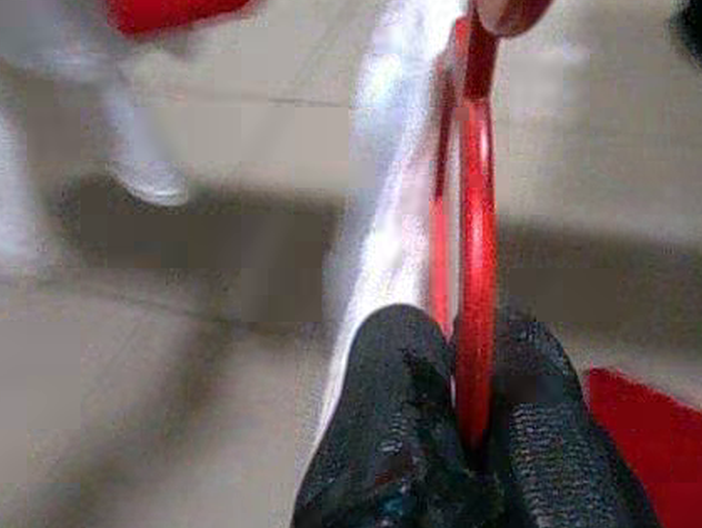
does the spot at x=406, y=215 sit further than 9 centimeters away from the lens
Yes or no? yes
Give me the range from the camera to the spot at x=389, y=404. Roughly is fine. approximately 6 centimeters
farther from camera: the spot at x=548, y=352 or the spot at x=230, y=476? the spot at x=230, y=476
How far is the spot at x=230, y=476 from the spot at x=511, y=483? Roughly is fine. approximately 88 centimeters
How far does the spot at x=406, y=215 sit from the spot at x=548, y=352? Roughly is fine. approximately 6 centimeters
How far away from the viewer does the spot at x=389, y=414 sit? Roughly is fine. approximately 6 centimeters
If you measured straight from the spot at x=389, y=404 to the spot at x=469, y=426 with a ruler, what would you get? Roughly is fine. approximately 1 centimeter
